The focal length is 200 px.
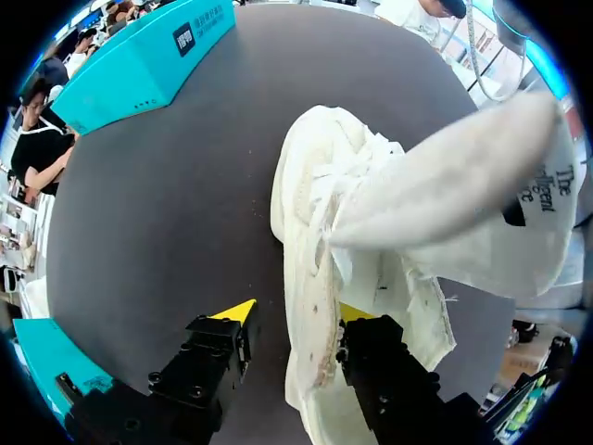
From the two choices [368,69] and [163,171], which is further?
[368,69]

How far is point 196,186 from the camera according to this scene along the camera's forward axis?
180mm

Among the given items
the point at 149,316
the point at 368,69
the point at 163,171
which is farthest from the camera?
the point at 368,69

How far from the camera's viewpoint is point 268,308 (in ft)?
0.53

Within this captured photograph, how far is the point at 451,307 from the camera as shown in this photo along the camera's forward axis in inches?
6.48

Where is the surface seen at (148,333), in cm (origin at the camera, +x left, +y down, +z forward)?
(15.8, 11.5, 14.4)

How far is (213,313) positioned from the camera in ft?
0.51

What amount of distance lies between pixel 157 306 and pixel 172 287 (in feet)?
0.10

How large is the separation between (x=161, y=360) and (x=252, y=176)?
0.735 feet

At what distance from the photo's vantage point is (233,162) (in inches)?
7.35

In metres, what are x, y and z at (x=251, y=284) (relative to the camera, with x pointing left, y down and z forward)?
(0.038, 0.050, 0.164)

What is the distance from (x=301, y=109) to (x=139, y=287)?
10.83 inches

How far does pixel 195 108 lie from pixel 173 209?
0.14 metres

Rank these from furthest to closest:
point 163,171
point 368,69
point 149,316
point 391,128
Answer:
point 368,69
point 391,128
point 163,171
point 149,316

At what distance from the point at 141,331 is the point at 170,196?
15.7 cm

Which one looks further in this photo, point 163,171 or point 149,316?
point 163,171

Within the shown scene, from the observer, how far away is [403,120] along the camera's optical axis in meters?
0.21

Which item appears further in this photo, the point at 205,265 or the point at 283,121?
the point at 283,121

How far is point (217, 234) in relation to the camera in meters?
0.17

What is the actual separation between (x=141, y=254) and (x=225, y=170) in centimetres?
13.1

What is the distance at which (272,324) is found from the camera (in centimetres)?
15.7

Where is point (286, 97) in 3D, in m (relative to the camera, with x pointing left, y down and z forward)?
(0.010, -0.164, 0.210)

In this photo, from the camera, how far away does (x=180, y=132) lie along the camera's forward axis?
19.4 cm
